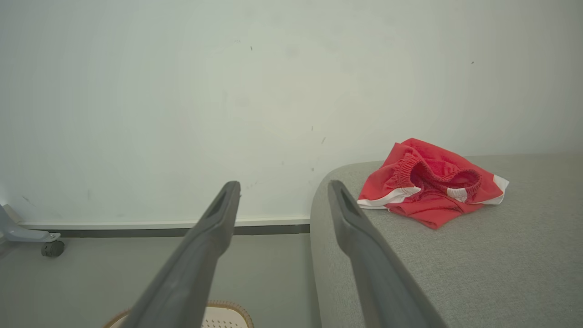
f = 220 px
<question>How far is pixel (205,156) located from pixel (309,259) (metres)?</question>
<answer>0.453</answer>
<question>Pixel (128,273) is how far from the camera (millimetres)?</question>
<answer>668</answer>
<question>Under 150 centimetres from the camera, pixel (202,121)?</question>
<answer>yes</answer>
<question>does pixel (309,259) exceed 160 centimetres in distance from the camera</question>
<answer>no</answer>
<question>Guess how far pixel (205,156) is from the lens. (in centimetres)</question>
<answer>65.9</answer>
